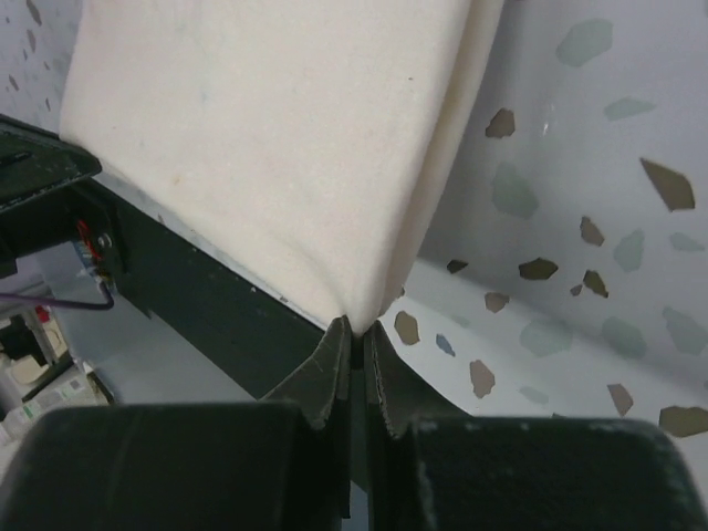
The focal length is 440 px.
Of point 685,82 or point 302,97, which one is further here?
point 302,97

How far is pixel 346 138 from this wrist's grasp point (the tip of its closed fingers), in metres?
0.064

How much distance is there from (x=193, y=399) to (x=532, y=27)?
44.9 cm

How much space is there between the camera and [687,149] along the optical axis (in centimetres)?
11.1

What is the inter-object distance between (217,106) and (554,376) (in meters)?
0.181

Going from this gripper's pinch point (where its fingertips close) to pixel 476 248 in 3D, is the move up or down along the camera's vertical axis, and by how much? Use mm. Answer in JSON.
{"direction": "up", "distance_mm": 27}

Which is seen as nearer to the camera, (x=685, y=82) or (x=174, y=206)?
(x=685, y=82)

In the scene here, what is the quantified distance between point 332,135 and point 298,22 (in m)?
0.045

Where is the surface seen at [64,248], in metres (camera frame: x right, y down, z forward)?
(-0.381, -0.031, 0.550)

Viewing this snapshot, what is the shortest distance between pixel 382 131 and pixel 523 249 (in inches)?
2.52

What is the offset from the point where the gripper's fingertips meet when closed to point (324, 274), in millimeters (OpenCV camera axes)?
(-12, -17, 5)

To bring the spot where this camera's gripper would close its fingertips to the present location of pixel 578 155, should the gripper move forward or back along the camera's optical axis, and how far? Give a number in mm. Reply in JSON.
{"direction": "back", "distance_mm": 21}

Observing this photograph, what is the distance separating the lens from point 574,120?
0.125 m

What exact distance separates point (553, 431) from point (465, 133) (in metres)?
0.132

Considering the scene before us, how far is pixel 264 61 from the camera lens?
17.2 centimetres

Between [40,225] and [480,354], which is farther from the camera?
[40,225]

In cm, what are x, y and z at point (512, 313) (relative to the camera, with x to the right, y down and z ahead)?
(5.7, 1.6, 16.7)

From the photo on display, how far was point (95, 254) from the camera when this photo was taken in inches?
17.48

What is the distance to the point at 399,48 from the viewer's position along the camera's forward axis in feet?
0.435

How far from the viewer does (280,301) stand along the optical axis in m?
0.273

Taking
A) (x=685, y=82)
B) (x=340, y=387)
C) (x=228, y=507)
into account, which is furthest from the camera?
(x=685, y=82)

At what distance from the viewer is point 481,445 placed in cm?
3.2

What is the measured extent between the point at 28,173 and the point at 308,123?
0.199 metres

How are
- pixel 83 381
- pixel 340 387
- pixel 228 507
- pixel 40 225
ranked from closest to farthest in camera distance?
1. pixel 228 507
2. pixel 340 387
3. pixel 40 225
4. pixel 83 381

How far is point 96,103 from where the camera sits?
24.7 cm

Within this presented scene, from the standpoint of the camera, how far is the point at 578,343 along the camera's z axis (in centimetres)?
15.4

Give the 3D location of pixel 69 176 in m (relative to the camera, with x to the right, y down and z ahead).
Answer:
(-0.179, -0.058, 0.262)
